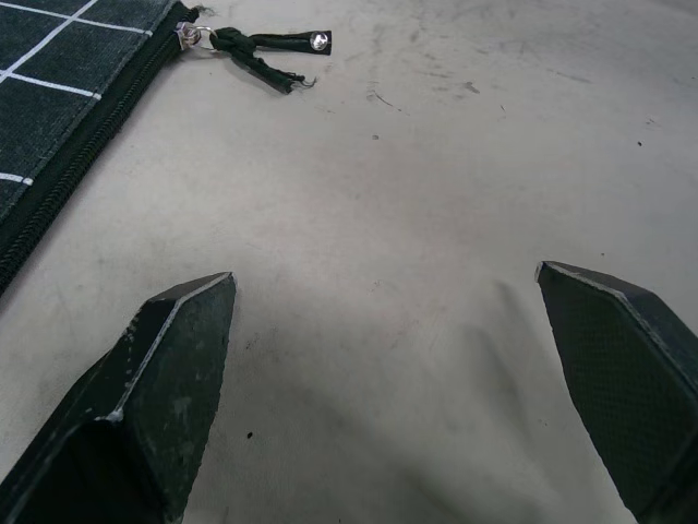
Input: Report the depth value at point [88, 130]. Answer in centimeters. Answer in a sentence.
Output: From where the picture was taken, point [88, 130] is about 13.6 centimeters away.
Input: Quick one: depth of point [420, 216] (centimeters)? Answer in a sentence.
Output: From where the picture was taken, point [420, 216] is about 13.1 centimeters away.
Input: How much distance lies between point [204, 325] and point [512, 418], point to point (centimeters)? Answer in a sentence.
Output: Taking depth into account, point [204, 325] and point [512, 418] are 6.9 centimeters apart.
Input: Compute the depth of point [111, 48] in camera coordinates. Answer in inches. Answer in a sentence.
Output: The depth of point [111, 48] is 6.2 inches.
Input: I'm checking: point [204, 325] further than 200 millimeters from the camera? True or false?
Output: false
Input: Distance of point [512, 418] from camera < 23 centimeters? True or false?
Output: true
